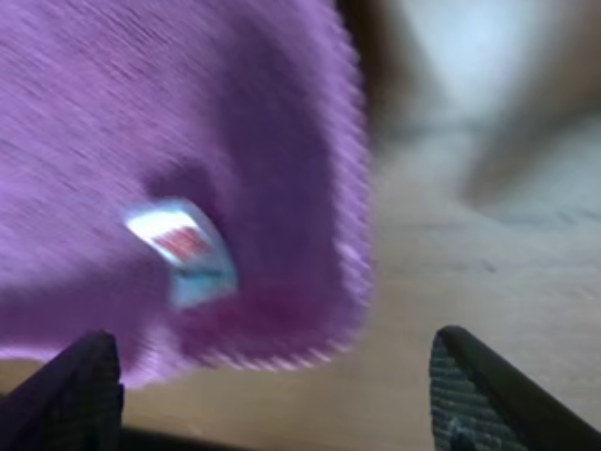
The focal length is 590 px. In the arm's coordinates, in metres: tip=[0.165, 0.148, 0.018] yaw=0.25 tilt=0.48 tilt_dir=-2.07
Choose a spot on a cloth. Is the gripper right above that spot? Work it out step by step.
Cloth: pixel (22, 44)
Where the gripper would land: (282, 332)
Offset right in the image ≈ -0.060 m
Offset up in the image ≈ 0.030 m
Image right, in the arm's axes = (cos(yaw), sin(yaw)) = (cos(0.25), sin(0.25)) = (0.969, 0.247)
Image up, in the arm's axes = (-sin(yaw), cos(yaw)) = (-0.247, 0.969)
Move = offset right × image right + offset up × image up = -0.060 × (0.969, 0.247) + 0.030 × (-0.247, 0.969) = (-0.066, 0.014) m
New position = tip + move = (0.165, 0.148) + (-0.066, 0.014) = (0.099, 0.162) m
Length of the move = √((-0.066)² + 0.014²) = 0.067 m
Lined up (within 0.02 m)? 0.067 ≥ 0.02, so no
